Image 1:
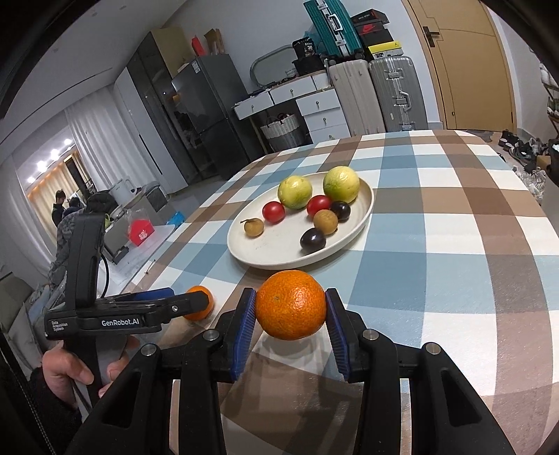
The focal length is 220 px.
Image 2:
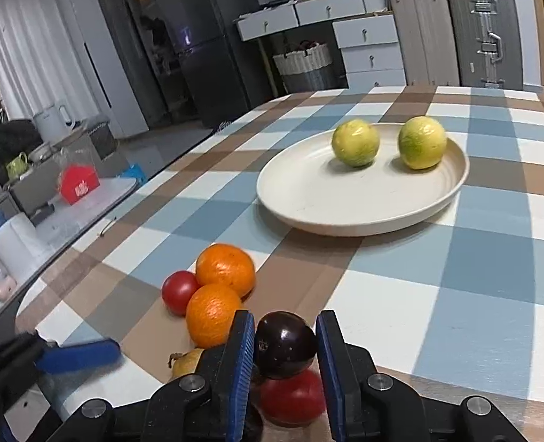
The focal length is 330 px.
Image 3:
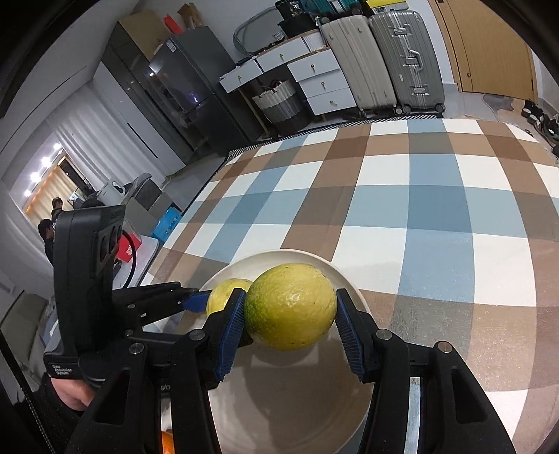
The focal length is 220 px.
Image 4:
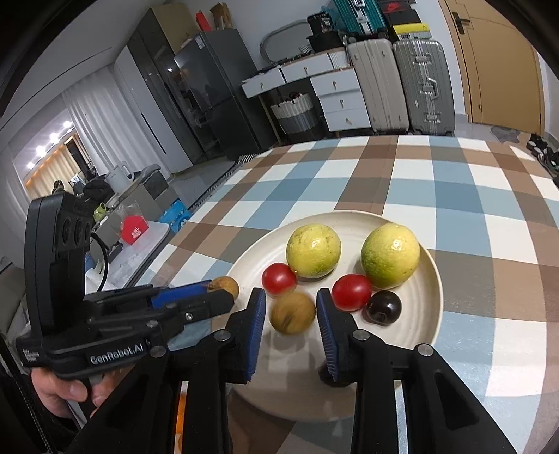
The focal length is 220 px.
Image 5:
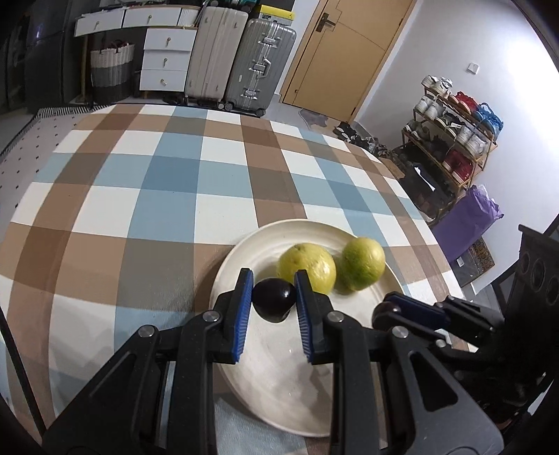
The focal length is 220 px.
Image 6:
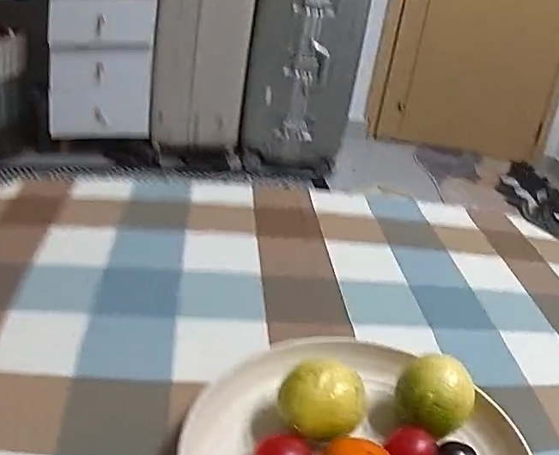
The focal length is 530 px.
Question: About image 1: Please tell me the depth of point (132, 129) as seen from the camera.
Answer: 235.1 cm

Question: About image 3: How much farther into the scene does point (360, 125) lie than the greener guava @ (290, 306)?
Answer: 24.0 cm

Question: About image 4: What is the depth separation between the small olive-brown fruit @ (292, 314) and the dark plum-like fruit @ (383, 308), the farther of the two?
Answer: 2.3 cm

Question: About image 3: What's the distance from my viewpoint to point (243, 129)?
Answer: 179.4 cm

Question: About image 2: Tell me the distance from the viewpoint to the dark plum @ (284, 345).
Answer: 11.3 cm

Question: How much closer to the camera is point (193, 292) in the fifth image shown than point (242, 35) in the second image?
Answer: 169.1 cm

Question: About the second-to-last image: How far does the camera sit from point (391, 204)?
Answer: 37.4 cm

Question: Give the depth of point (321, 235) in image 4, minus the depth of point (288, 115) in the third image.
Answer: -133.9 cm

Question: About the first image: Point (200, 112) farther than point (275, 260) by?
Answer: 159.5 cm

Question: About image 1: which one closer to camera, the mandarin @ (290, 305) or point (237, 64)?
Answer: the mandarin @ (290, 305)

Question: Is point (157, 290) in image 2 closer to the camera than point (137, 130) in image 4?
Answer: yep

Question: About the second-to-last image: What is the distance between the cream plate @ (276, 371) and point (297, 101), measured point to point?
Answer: 229.1 cm

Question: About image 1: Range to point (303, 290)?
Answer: 10.9 cm

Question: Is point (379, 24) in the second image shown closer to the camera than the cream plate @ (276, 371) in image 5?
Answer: nope

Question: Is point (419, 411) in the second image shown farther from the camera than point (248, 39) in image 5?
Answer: nope

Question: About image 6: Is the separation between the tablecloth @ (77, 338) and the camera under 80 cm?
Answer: yep

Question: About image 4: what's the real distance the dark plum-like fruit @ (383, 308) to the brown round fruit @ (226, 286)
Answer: 12.1 cm

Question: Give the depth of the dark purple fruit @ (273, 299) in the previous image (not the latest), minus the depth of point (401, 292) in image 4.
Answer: -4.3 cm

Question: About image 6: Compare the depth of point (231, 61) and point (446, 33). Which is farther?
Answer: point (446, 33)

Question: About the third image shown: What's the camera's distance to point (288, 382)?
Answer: 14.0 cm

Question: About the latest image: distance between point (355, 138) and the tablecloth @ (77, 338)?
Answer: 207.7 cm

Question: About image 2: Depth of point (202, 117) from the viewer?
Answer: 245.7 cm

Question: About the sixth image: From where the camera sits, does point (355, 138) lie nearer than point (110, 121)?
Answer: nope

